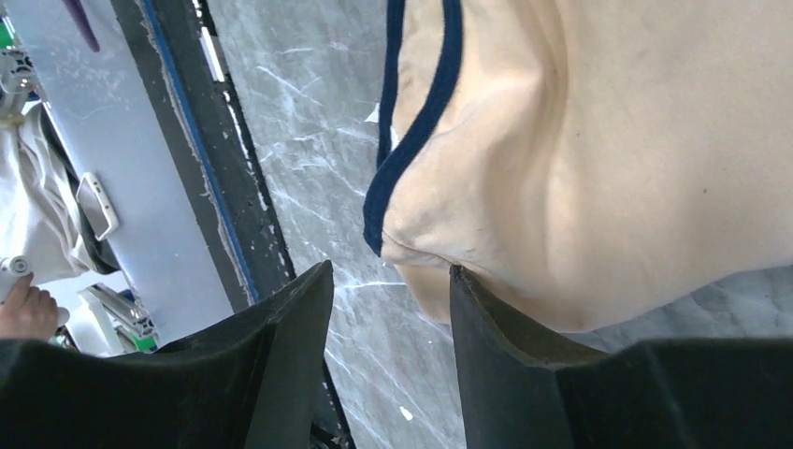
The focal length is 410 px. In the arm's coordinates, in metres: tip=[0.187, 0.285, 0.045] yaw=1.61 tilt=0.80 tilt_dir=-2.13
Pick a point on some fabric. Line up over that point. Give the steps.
Fabric: pixel (582, 177)
Where the gripper would land: (410, 259)
Offset right in the image ≈ 0.056 m
Offset up in the image ≈ 0.047 m
Image right, in the arm's axes = (cos(yaw), sin(yaw)) = (cos(1.61), sin(1.61)) = (-0.039, 0.999)
Image up, in the arm's axes = (-sin(yaw), cos(yaw)) = (-0.999, -0.039)
Move = offset right · image right + offset up · image up = 0.056 · (-0.039, 0.999) + 0.047 · (-0.999, -0.039) = (-0.049, 0.054) m
Target = tip + move = (0.187, 0.285) + (-0.049, 0.054) = (0.138, 0.339) m
Length of the move = √((-0.049)² + 0.054²) = 0.073 m
Already lined up (within 0.02 m)? 0.073 ≥ 0.02, so no
